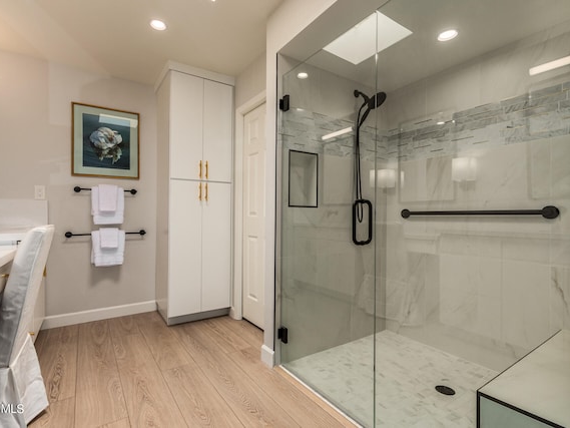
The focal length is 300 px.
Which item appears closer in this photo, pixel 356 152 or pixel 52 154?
pixel 356 152

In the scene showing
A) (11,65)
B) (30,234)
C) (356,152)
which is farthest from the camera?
(11,65)

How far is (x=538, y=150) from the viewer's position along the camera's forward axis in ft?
4.40

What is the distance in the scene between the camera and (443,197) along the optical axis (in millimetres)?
1840

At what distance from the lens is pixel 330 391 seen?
1.67 metres

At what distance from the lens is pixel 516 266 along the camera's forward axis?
1.58m

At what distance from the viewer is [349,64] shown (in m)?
1.79

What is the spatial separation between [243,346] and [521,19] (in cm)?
248

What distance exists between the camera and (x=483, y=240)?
1.73 m

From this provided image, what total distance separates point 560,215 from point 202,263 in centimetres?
245

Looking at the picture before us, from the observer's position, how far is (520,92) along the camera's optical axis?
1.45 metres

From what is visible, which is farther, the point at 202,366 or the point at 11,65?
the point at 11,65

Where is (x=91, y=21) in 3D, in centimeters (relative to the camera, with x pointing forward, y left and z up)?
(202, 133, 133)

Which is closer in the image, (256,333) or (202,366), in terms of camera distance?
(202,366)

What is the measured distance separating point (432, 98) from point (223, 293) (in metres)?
2.34

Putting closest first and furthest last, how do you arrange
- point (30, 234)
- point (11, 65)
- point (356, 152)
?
point (30, 234), point (356, 152), point (11, 65)

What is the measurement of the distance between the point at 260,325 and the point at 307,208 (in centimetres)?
123

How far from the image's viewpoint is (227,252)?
2921mm

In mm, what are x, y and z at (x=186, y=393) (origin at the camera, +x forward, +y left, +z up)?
(1654, 548, -997)

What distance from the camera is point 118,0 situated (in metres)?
1.83

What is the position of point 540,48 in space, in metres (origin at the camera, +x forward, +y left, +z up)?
(1.29, -1.06, 0.69)

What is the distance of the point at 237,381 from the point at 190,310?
108 cm

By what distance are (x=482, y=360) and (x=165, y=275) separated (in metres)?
2.38
